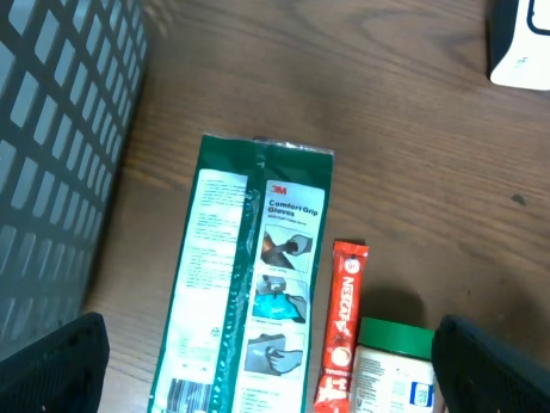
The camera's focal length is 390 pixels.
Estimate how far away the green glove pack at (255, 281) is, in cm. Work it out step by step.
True size: about 12.9 cm
Endpoints: (176, 273), (313, 288)
Size in the image = sqrt((313 - 176)^2 + (288 - 273)^2) = 138 px
Depth = focal length * true size / size in the image = 390 * 12.9 / 138 = 36.5 cm
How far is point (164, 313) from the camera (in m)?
0.363
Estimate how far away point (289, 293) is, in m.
0.360
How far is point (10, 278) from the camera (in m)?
0.204
